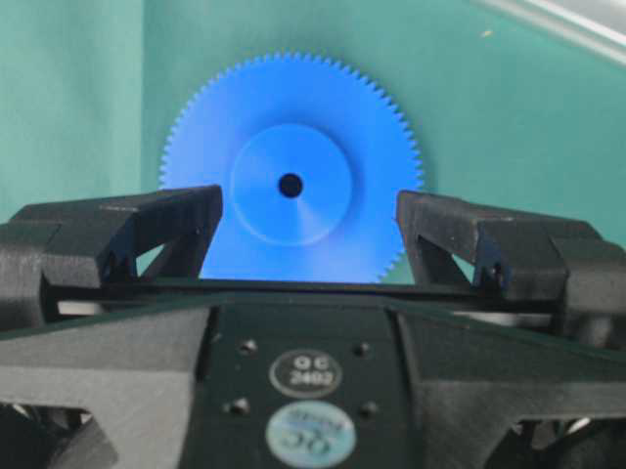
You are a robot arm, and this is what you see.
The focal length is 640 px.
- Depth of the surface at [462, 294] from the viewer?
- 12.9 centimetres.
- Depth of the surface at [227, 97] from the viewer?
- 28.3 centimetres.
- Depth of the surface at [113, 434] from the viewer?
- 8.5 centimetres.
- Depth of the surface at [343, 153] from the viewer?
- 28.5 centimetres.
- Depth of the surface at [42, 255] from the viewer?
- 11.4 centimetres.
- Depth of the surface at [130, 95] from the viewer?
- 30.1 centimetres.
